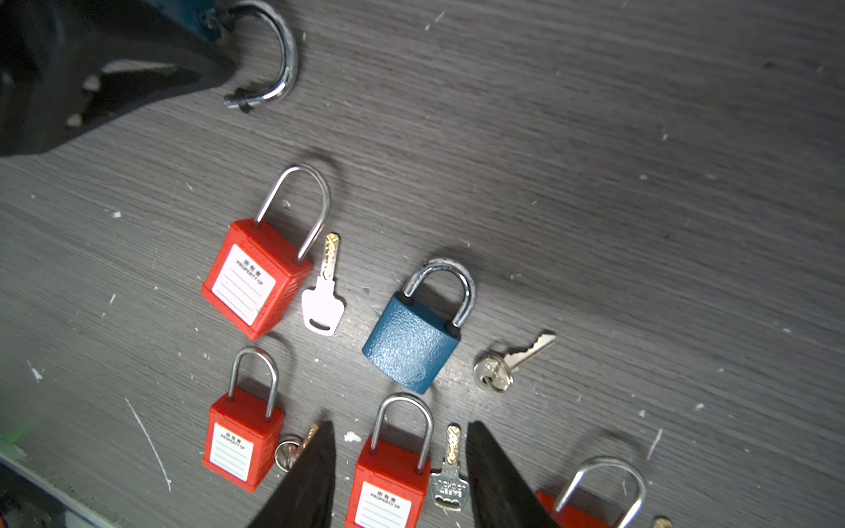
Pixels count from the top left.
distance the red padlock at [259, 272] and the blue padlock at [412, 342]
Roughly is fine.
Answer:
8 cm
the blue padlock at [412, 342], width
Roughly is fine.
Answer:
4 cm
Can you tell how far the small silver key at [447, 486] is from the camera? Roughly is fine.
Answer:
17 cm
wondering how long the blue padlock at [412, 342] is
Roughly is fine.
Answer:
6 cm
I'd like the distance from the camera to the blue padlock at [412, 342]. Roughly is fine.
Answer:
14 cm
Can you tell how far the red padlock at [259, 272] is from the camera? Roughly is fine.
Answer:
14 cm
